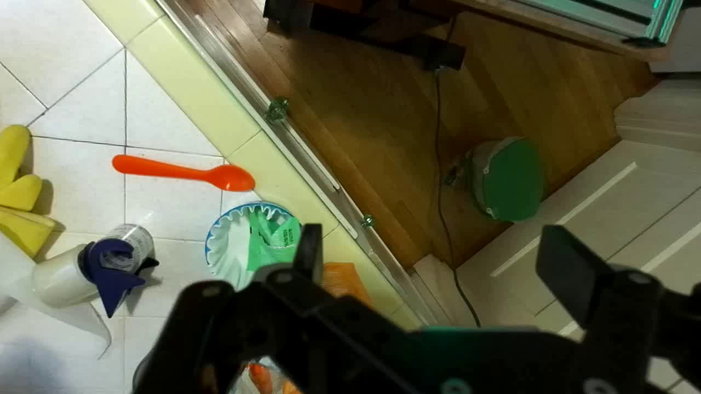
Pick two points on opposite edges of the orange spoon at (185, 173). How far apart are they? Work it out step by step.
Physical span ≈ 15.6 cm
Edges: (114, 167), (254, 180)
Span in the image = √((254 − 114)² + (180 − 167)²) = 141 px
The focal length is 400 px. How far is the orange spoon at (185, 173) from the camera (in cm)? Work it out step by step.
Distance = focal length × physical span / span in the image = 400 × 15.6 / 141 = 44.3 cm
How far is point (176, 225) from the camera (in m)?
0.49
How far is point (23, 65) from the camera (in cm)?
41.9
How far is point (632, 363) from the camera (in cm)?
7.5
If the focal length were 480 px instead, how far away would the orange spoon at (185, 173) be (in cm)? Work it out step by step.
Distance = focal length × physical span / span in the image = 480 × 15.6 / 141 = 53.1 cm
